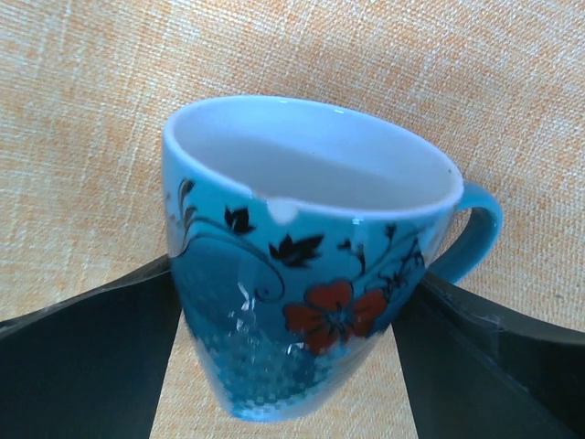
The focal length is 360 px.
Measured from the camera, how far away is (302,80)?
13.9 cm

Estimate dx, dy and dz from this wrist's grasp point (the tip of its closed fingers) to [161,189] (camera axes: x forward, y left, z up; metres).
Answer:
(0.001, 0.051, 0.030)

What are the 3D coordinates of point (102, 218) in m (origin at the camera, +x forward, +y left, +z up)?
(0.153, 0.081, -0.001)

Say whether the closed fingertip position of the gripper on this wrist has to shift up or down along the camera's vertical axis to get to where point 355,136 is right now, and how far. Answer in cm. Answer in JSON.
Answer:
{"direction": "up", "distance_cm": 4.8}

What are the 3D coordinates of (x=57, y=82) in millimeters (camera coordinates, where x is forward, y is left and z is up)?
(134, 88, 51)

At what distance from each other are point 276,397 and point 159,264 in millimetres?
59

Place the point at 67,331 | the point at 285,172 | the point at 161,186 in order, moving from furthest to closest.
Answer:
the point at 161,186 → the point at 285,172 → the point at 67,331

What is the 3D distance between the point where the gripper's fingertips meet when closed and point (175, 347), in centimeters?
7.6

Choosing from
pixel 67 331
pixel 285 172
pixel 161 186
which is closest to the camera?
pixel 67 331

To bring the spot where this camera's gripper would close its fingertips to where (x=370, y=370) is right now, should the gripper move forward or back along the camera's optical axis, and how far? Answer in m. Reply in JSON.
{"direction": "forward", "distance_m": 0.039}

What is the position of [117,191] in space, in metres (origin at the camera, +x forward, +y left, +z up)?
(0.150, 0.073, 0.011)

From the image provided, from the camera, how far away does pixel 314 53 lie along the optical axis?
13.6cm

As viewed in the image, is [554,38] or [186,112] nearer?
[186,112]

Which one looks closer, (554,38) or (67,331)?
(67,331)

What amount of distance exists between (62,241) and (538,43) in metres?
0.212

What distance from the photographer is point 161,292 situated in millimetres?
120

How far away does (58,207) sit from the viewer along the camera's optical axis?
0.150m

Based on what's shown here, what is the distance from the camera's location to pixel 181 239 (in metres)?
0.088

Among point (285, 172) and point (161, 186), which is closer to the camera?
point (285, 172)

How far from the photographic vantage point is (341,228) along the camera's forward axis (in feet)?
0.239

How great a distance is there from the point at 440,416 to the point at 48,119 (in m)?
0.168

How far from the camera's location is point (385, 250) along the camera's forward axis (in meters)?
0.080

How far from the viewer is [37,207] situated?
150mm

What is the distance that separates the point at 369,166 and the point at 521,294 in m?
0.113

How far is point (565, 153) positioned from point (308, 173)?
0.379ft

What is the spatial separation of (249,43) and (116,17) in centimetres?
4.9

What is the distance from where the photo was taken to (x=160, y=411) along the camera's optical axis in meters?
0.189
